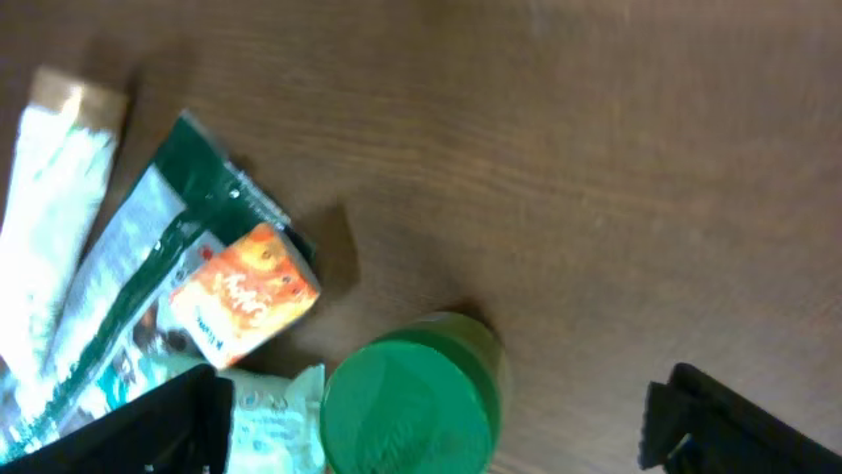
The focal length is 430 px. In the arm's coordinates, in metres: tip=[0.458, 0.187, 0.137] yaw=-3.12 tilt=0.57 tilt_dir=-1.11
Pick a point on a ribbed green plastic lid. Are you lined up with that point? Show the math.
Ribbed green plastic lid: pixel (411, 403)
Where the gripper would land: (467, 341)
Error right in the image ≈ -0.018 m
Error up in the image ≈ -0.021 m
Image right, in the arm's axes = (cos(yaw), sin(yaw)) = (cos(-3.12), sin(-3.12)) = (-1.000, -0.022)
Image up, in the arm's axes = (-sin(yaw), cos(yaw)) = (0.022, -1.000)
Move = error right × image right + error up × image up = -0.018 × (-1.000, -0.022) + (-0.021) × (0.022, -1.000) = (0.018, 0.021) m
Target = tip + move = (0.458, 0.187) + (0.018, 0.021) = (0.476, 0.208) m
Distance to move = √(0.018² + 0.021²) = 0.028 m
Lined up (within 0.02 m)? 0.028 ≥ 0.02, so no
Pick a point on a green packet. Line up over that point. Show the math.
Green packet: pixel (194, 204)
Where the gripper would land: (467, 341)
Error right in the image ≈ -0.190 m
Error up in the image ≈ 0.069 m
Image right, in the arm's axes = (cos(yaw), sin(yaw)) = (cos(-3.12), sin(-3.12)) = (-1.000, -0.022)
Image up, in the arm's axes = (-sin(yaw), cos(yaw)) = (0.022, -1.000)
Move = error right × image right + error up × image up = -0.190 × (-1.000, -0.022) + 0.069 × (0.022, -1.000) = (0.192, -0.065) m
Target = tip + move = (0.458, 0.187) + (0.192, -0.065) = (0.650, 0.122) m
Distance to move = √(0.192² + (-0.065)²) = 0.203 m
Already lined up (within 0.02 m)? 0.203 ≥ 0.02, so no
